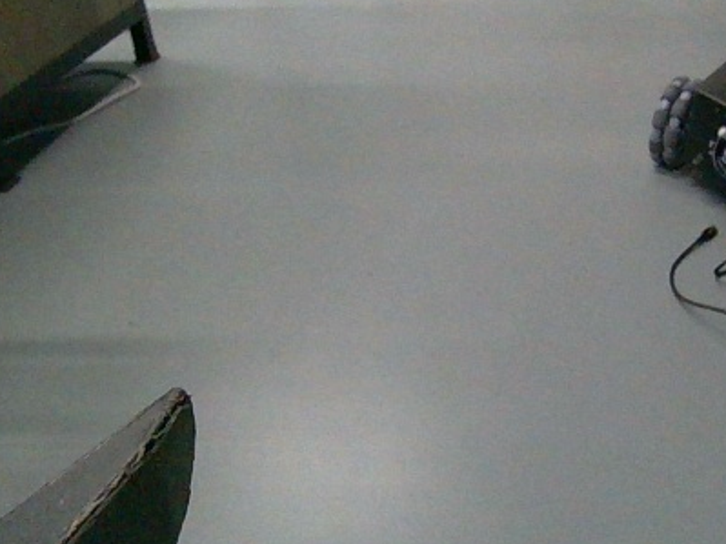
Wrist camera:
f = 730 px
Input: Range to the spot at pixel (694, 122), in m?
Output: 1.082
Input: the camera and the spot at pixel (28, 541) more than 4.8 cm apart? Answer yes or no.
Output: yes
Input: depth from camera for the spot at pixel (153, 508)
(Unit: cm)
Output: 8.9
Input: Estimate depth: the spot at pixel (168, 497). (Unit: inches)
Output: 3.7
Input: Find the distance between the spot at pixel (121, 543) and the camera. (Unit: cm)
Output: 8.3
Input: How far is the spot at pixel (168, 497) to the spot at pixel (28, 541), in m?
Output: 0.021
